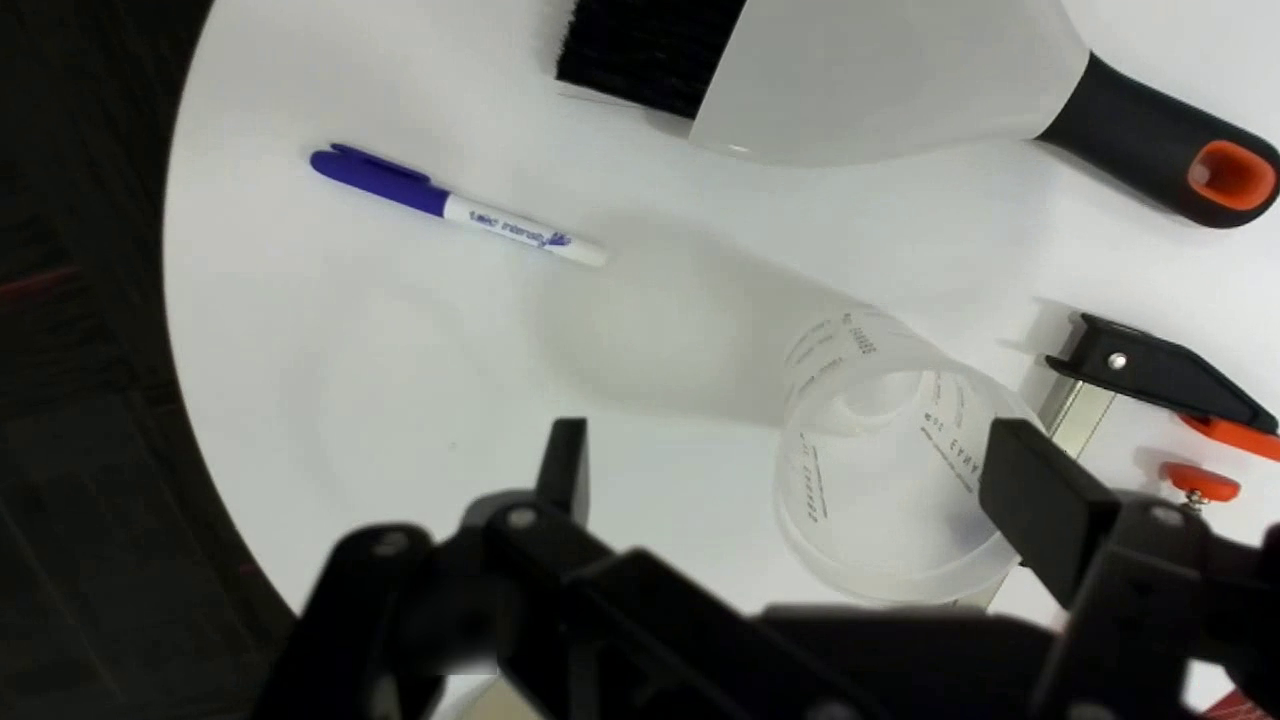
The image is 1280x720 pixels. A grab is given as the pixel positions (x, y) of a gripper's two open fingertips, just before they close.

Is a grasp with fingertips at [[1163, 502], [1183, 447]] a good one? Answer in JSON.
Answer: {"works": true}

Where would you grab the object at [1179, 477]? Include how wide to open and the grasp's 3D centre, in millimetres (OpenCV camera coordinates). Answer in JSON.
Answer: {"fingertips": [[1181, 511], [1209, 448]], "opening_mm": 35, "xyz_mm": [264, 57, 354]}

